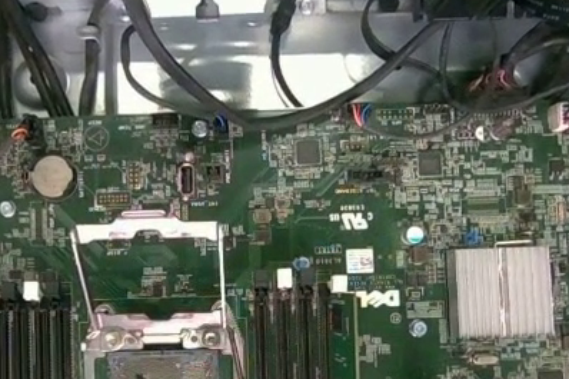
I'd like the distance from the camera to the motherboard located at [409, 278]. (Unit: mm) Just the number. 267
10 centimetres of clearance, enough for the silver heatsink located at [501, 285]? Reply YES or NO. YES.
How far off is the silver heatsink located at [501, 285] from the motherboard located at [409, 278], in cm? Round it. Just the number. 4
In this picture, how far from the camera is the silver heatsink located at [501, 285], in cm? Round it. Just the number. 26
